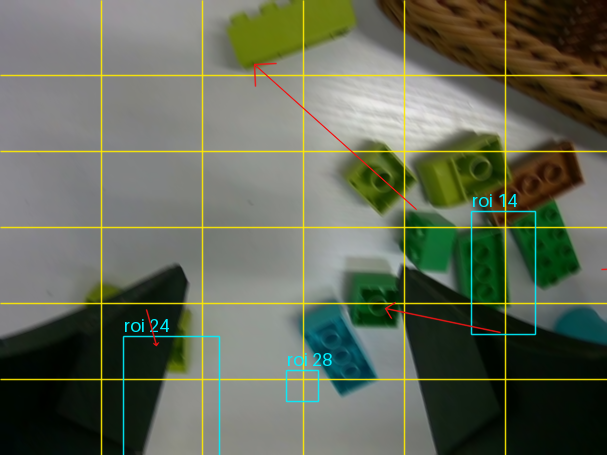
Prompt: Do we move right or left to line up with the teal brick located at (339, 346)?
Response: I'd say right.

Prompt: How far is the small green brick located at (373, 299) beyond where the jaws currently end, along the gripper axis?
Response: 41 millimetres from the fingertips.

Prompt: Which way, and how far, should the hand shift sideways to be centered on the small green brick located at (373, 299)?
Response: Maybe 51 millimetres to the right.

